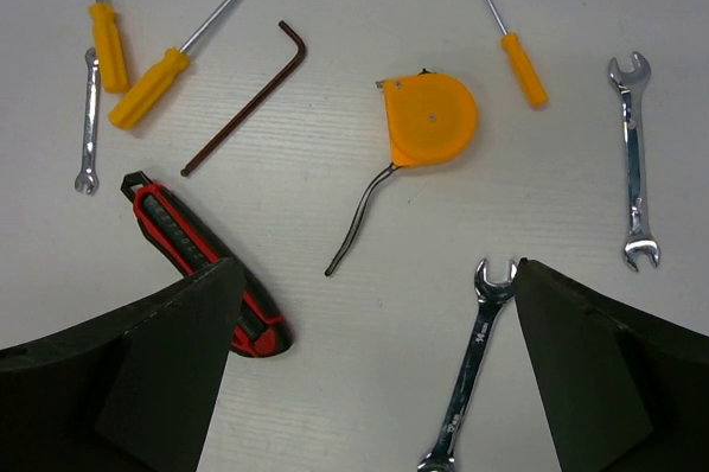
- L/R of the silver wrench at pixel (x=85, y=183) w.r.t. gripper: Left
- the small wrench at pixel (x=631, y=84) lateral offset from jaws: Right by 16 cm
- jaw tip to the red-and-black utility knife distance: 21 cm
- finger-to-orange-handled screwdriver at pixel (x=534, y=88) gap: 20 cm
- the small wrench at pixel (x=631, y=84) distance along gripper axis: 17 cm
